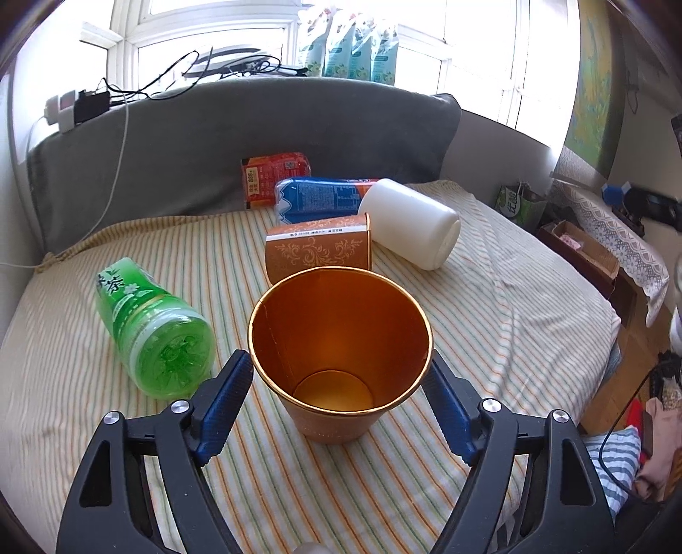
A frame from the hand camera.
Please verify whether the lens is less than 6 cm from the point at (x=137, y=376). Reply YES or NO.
NO
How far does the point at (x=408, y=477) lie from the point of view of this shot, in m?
0.118 m
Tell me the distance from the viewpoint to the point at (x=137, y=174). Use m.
0.274 m
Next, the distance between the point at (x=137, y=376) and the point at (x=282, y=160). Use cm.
31.8 cm
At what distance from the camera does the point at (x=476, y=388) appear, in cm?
16.4 cm
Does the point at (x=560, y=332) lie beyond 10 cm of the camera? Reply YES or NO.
YES
